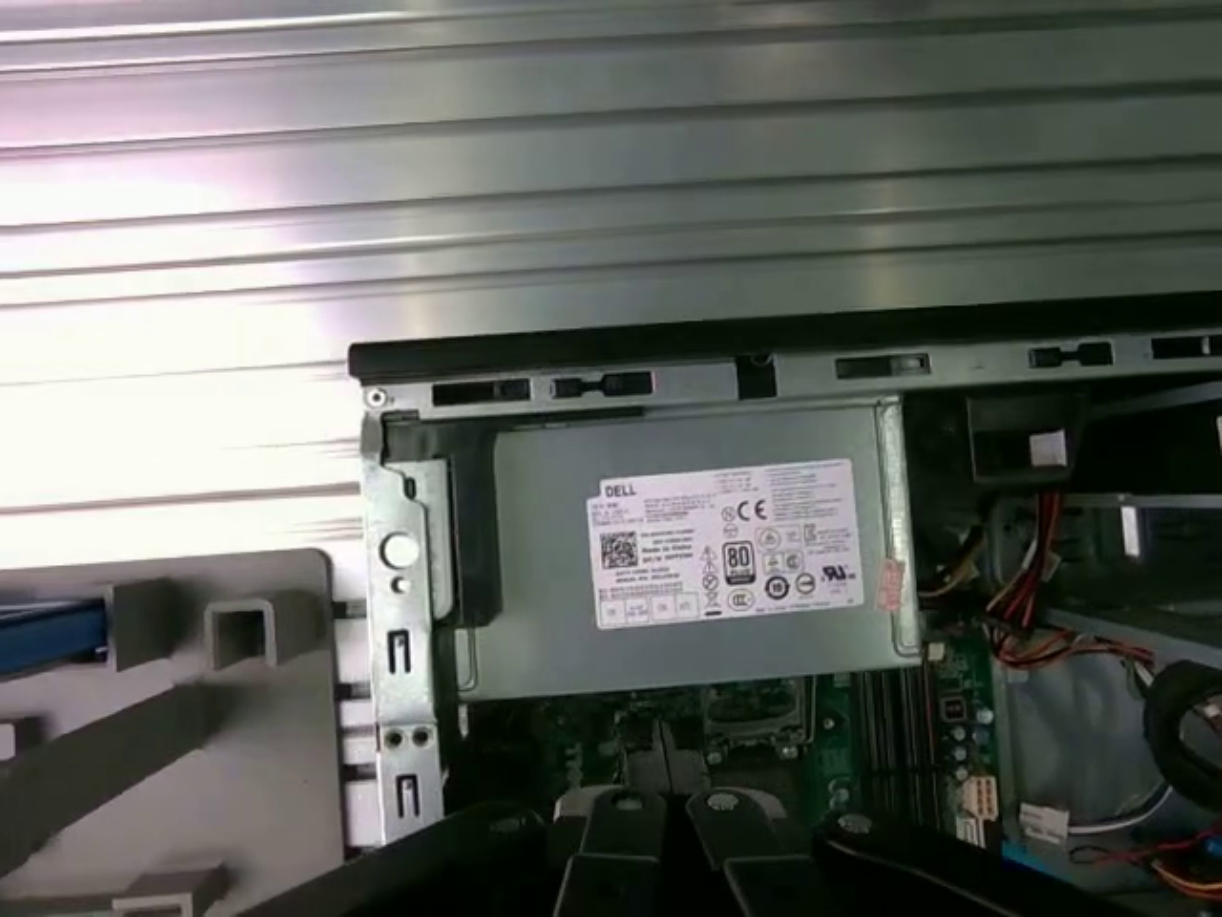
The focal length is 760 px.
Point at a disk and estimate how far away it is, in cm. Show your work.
Location: (39, 637)
Edges: (48, 607), (56, 666)
Span in the image = √((56 − 48)² + (666 − 607)²) = 60 px
Real span ≈ 2.4 cm
Distance from the camera = focal length × real span ÷ span in the image = 760 × 2.4 ÷ 60 = 30.4 cm
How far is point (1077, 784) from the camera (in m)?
0.365
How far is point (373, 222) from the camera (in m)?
0.379
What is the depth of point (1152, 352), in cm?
21.3
